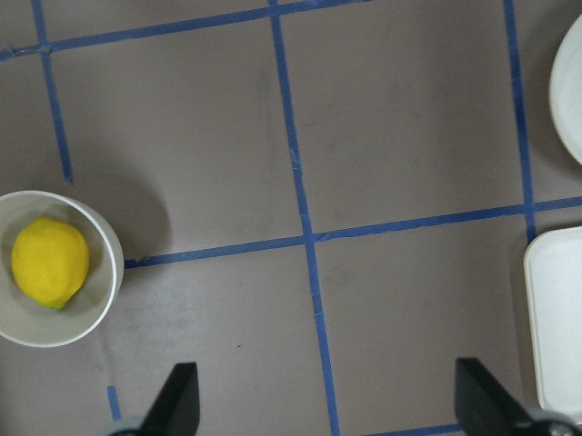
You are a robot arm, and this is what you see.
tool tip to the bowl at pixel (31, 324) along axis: 25.6 cm
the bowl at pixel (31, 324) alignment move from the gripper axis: 27.6 cm left; 7.9 cm down
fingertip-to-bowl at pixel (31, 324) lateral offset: 27.6 cm left
